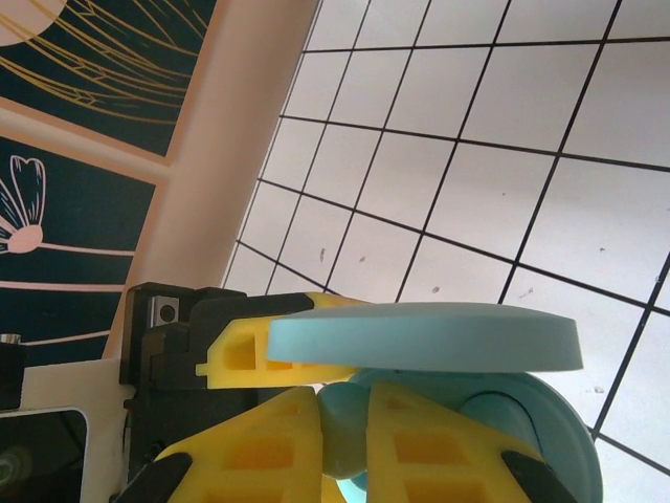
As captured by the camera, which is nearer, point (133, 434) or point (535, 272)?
point (133, 434)

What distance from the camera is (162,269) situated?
648mm

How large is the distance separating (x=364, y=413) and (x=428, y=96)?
435 millimetres

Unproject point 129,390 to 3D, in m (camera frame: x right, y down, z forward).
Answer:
(-0.068, 0.045, 0.137)

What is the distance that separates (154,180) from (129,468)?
21.64 inches

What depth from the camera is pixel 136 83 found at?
55.3cm

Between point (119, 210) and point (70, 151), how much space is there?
0.317ft

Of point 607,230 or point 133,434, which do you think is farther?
point 607,230

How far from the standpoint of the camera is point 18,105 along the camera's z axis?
0.477 meters

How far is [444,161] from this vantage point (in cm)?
42.6

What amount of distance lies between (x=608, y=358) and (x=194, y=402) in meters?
0.305

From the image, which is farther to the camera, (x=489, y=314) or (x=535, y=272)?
(x=535, y=272)

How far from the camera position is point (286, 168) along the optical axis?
592mm

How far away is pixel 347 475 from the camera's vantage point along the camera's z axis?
8.5 centimetres

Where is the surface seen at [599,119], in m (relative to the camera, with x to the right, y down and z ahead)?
(0.218, -0.112, 0.337)

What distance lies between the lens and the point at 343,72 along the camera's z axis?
0.549m

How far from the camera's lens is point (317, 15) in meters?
0.609
